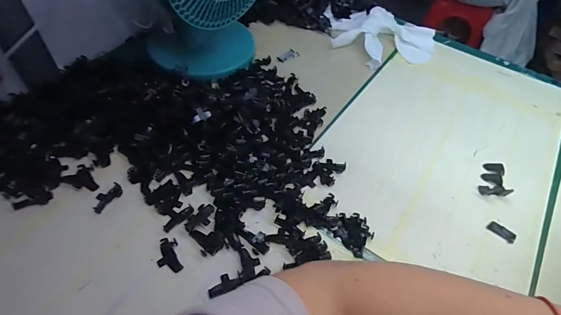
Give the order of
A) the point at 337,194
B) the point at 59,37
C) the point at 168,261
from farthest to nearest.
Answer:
the point at 59,37, the point at 337,194, the point at 168,261

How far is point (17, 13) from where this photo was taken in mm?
476

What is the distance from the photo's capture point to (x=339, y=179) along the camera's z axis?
0.48 metres

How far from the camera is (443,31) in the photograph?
2.18 m

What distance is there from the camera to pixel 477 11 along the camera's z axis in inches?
71.66

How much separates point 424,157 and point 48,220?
0.53 metres

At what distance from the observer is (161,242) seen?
397mm

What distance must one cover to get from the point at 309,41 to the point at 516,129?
42.0 cm

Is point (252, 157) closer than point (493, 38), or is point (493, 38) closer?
point (252, 157)

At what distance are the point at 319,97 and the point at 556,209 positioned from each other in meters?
0.39

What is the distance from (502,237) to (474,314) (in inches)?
9.38

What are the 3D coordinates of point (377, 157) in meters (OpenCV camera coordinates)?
(0.149, 0.000, 0.513)

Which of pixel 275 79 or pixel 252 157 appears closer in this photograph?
pixel 252 157

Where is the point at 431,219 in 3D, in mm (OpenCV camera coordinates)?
(203, 83, 450)

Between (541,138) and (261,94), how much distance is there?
1.579ft

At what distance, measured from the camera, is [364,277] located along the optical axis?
0.819 feet

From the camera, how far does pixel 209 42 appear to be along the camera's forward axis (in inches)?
24.80

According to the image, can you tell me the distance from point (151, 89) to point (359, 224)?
0.36m

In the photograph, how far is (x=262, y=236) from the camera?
413 millimetres

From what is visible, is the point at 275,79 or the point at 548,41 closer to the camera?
the point at 275,79

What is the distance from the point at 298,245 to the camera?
0.40 metres

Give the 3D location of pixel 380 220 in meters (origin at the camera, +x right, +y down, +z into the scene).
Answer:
(0.132, 0.083, 0.441)

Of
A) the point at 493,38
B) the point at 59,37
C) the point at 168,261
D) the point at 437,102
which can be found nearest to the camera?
the point at 168,261
